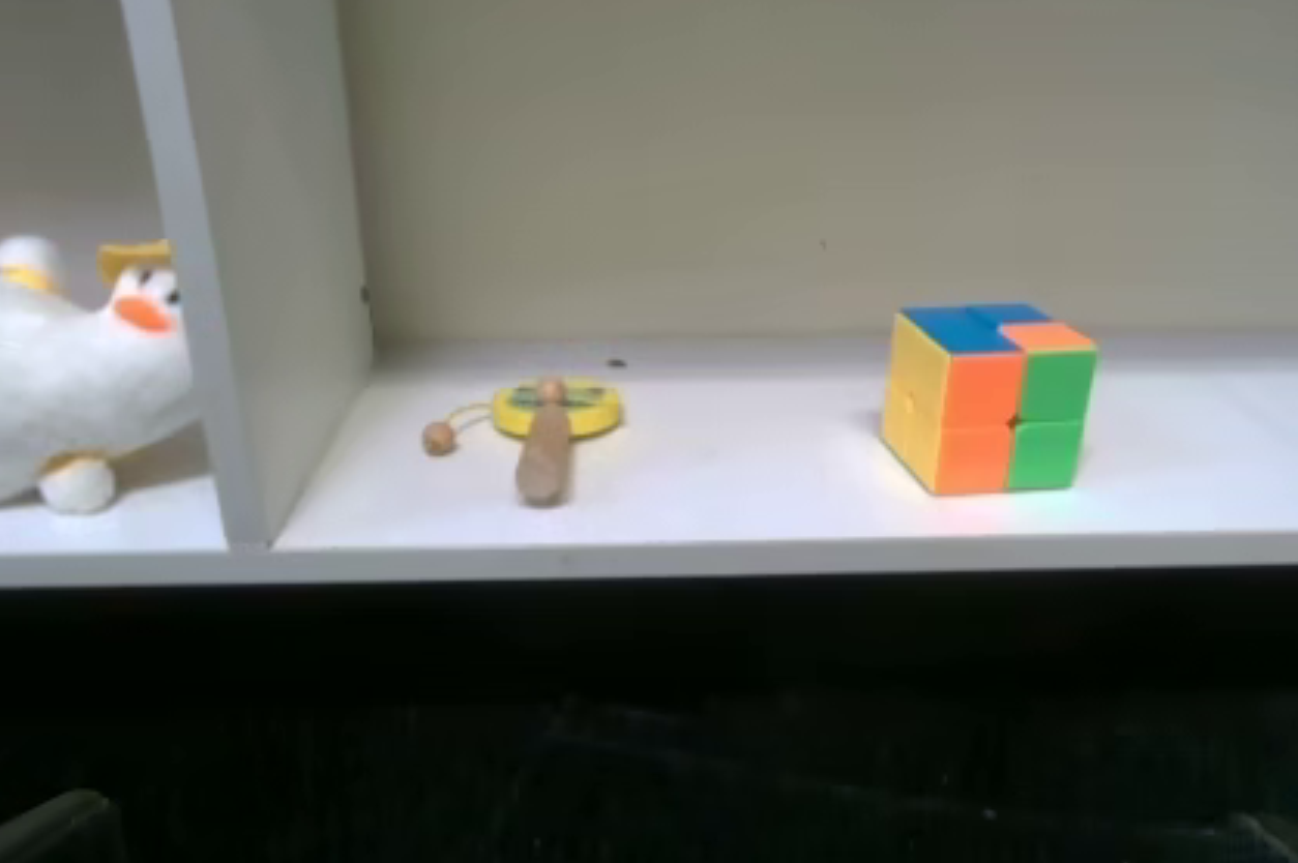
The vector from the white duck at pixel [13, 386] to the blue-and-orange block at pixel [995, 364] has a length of 30.3 cm.
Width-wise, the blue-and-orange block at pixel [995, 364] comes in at 6.6 cm.
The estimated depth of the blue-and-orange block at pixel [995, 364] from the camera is 31.6 cm.
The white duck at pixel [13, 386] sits 31.2 cm from the camera.
